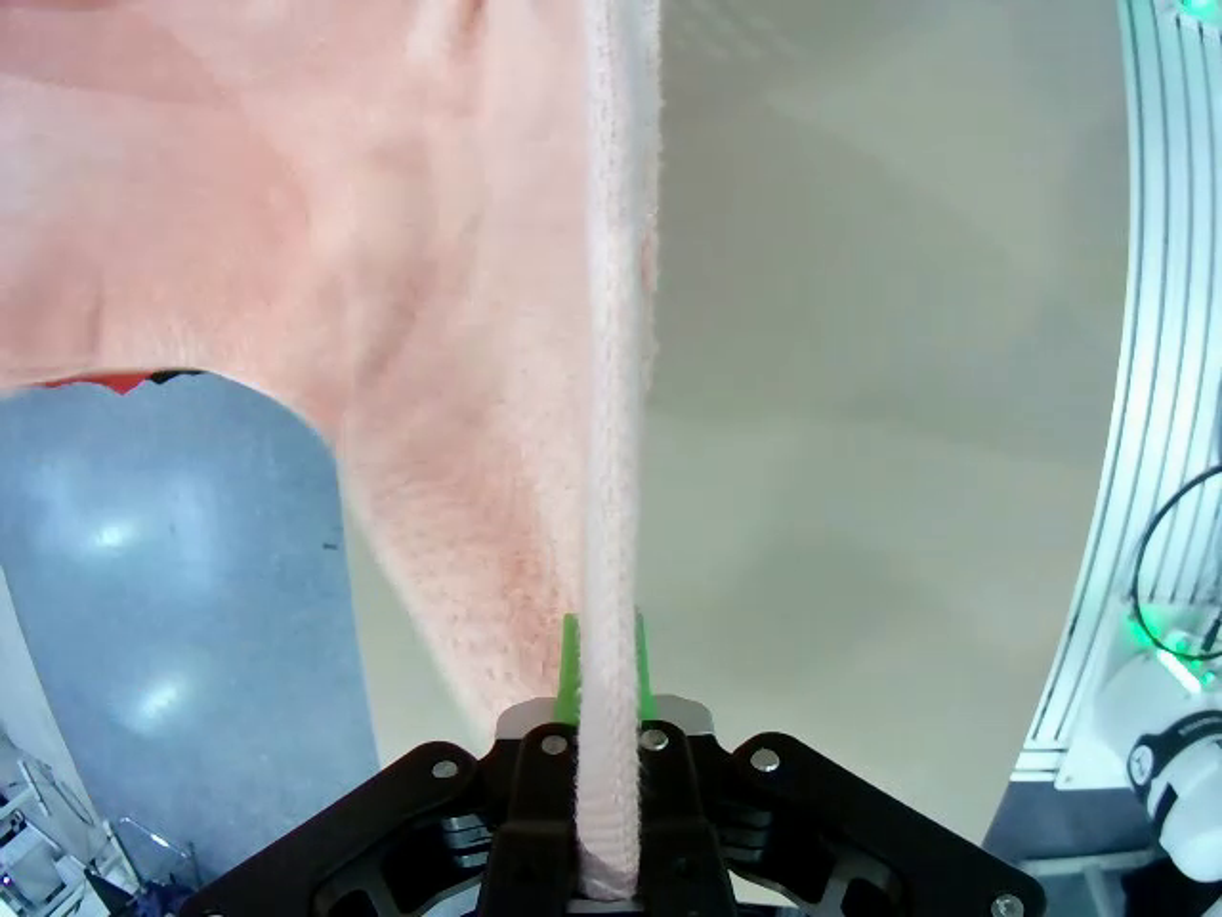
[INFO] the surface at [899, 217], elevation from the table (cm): 0.0
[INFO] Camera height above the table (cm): 46.5
